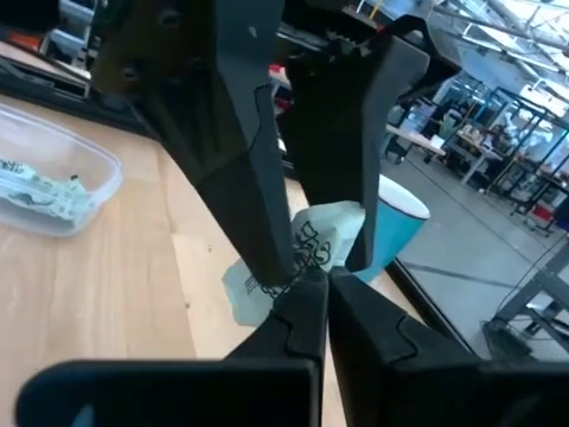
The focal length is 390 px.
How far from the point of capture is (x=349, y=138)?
0.143m

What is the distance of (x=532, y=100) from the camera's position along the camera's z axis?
4.882m

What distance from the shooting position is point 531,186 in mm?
4906

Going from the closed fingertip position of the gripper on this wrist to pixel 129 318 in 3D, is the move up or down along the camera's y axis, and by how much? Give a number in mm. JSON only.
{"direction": "down", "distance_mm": 56}

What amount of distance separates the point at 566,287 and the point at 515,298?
0.975 feet

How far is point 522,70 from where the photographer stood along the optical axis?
192.38 inches

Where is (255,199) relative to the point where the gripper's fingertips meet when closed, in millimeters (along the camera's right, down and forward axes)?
(-19, -23, -2)

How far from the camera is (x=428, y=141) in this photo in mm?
2858

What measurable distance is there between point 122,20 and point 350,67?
82mm

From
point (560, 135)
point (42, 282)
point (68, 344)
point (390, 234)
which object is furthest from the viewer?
point (560, 135)

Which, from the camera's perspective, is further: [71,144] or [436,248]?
[436,248]

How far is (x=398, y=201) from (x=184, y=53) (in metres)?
0.336

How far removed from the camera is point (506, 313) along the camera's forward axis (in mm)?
2405

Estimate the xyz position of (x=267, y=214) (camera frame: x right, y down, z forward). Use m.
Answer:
(-0.005, 0.000, 0.107)

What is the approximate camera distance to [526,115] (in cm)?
492.7

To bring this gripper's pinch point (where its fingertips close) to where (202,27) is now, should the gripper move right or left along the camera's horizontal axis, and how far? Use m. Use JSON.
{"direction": "left", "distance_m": 0.031}

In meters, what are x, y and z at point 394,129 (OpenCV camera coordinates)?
(0.764, -0.582, 2.671)

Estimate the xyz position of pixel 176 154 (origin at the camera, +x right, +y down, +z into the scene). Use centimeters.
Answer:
(-3.5, -1.9, 12.2)

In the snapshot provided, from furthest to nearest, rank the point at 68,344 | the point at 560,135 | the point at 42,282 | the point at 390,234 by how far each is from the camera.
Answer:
the point at 560,135, the point at 390,234, the point at 42,282, the point at 68,344

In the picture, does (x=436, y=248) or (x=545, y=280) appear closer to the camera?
(x=545, y=280)

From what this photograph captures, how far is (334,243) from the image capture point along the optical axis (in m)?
0.121

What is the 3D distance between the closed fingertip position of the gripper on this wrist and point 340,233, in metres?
0.019

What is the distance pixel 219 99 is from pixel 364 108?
6.1 cm

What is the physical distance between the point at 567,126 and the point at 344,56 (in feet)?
19.025

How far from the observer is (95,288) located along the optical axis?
0.279 m

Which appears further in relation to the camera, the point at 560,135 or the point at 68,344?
the point at 560,135

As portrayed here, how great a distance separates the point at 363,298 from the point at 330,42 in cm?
10.8
